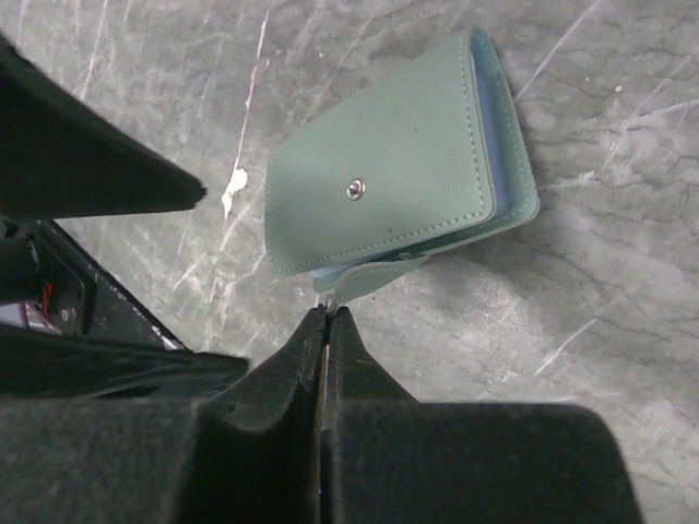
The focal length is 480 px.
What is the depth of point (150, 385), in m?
0.128
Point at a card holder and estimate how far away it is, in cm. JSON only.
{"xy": [390, 179], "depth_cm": 15.8}
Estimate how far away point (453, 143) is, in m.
0.144
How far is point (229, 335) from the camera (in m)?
0.295
